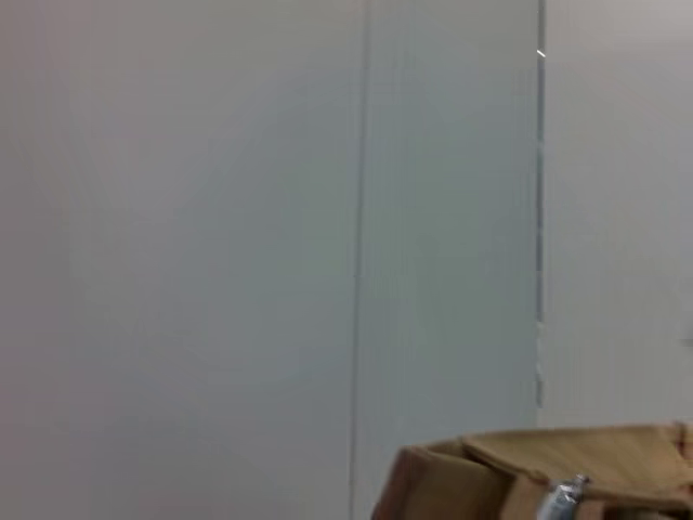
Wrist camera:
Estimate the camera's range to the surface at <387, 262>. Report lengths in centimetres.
66
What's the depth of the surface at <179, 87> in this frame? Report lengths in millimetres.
476
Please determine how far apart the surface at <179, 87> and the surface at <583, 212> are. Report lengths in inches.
25
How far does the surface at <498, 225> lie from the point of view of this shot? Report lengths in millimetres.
852
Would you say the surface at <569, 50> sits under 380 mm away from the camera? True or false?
false
